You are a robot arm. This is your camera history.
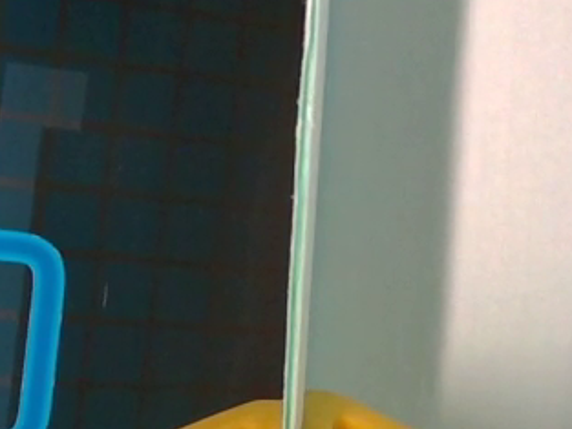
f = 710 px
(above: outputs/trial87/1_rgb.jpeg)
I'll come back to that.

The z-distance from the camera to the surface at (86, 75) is 40.6 cm.
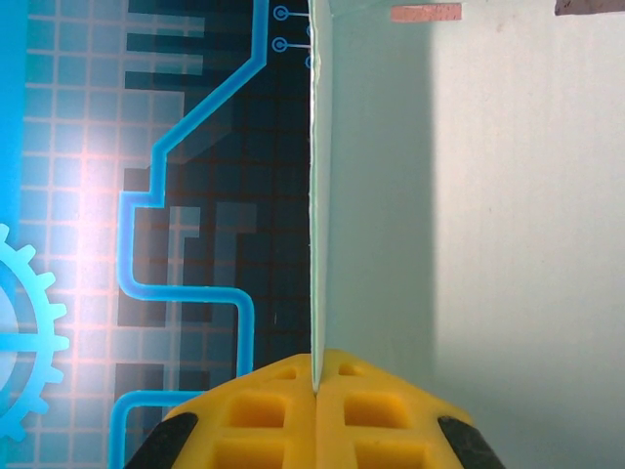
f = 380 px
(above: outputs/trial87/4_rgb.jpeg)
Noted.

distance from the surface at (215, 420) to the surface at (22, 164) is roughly 47.7 cm
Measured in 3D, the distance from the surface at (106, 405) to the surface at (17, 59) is 39.5 cm.
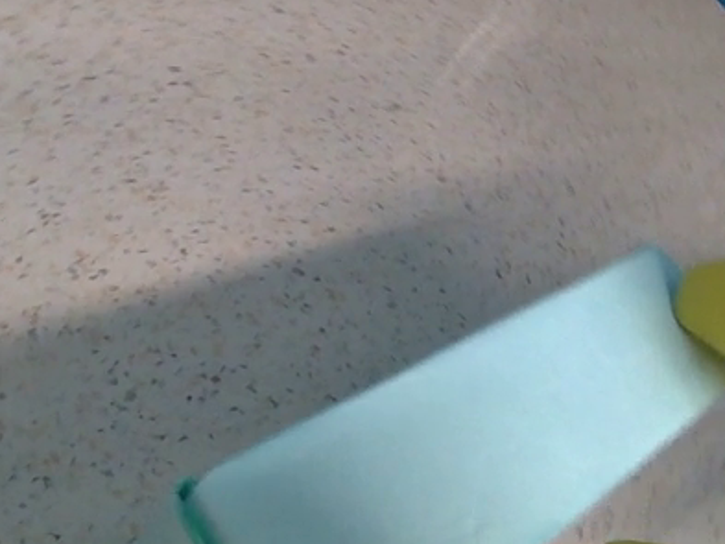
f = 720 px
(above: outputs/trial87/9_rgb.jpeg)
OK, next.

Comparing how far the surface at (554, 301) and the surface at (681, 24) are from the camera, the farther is the surface at (681, 24).
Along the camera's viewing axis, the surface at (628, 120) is 45.1 cm out.
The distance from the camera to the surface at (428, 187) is 33.5 cm.
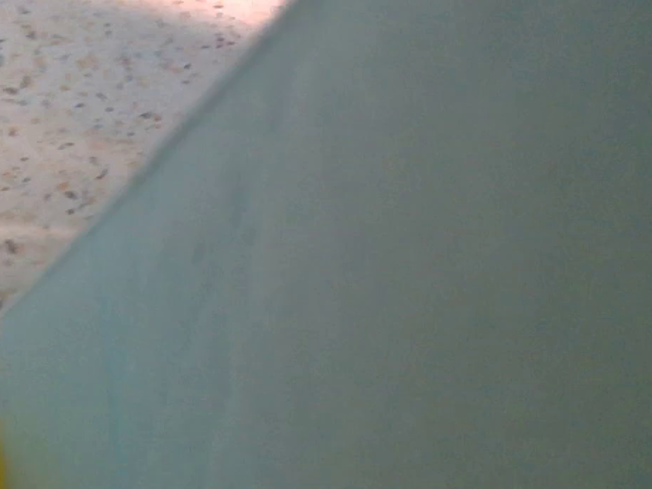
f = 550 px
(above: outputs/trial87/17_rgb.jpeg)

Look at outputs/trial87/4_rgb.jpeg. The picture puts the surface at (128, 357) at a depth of 41.7 cm.
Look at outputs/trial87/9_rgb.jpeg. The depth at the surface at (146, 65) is 29.6 cm.
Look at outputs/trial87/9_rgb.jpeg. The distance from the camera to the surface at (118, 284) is 23.5 cm.
